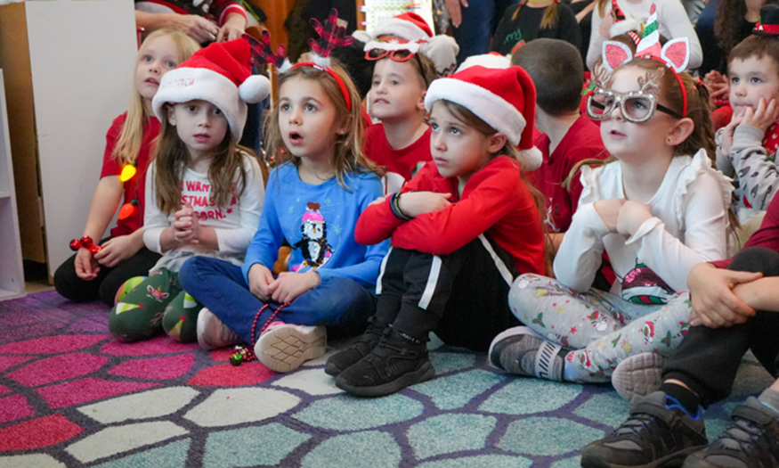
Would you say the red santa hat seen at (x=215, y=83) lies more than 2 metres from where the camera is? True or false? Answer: true
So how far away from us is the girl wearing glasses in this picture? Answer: It's roughly 2.17 metres from the lens.
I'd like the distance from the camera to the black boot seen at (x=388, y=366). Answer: Roughly 2.23 metres.
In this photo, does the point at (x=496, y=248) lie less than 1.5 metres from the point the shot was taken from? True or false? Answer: false
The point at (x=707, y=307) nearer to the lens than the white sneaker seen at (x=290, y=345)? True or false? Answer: true
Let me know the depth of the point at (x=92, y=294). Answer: Roughly 3.05 metres.
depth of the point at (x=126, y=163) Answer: 3.06 metres from the camera.
